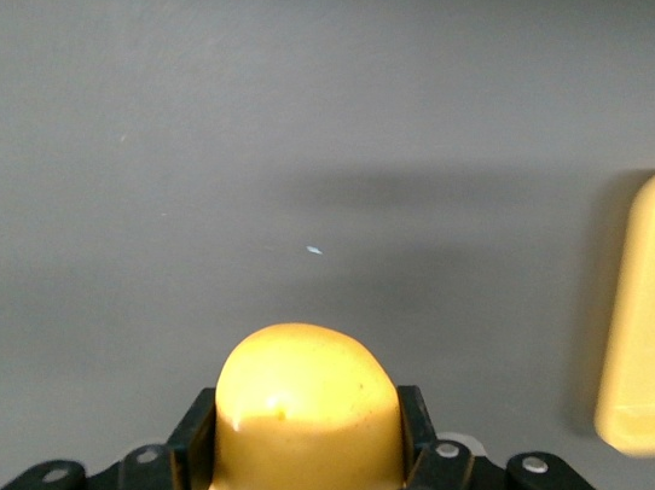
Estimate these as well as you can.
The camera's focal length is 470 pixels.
From where this photo was taken, how far away is the potato at 302,424 (millimeters)? Digits only. 128
The surface at 242,134 is how far from the surface at 138,432 (millimeters)? Digits only. 280
Are the camera and the surface at 53,389 separated by more than 200 mm? Yes
The surface at 146,357 — depth (millimeters)? Digits only. 395
More than 510 mm between the camera and the surface at 29,128? No
Which object has the greater depth, the surface at 138,432 or the surface at 242,134? surface at 138,432
Is the surface at 622,343 farther from the camera than the surface at 406,70, or is it the other way around? surface at 622,343
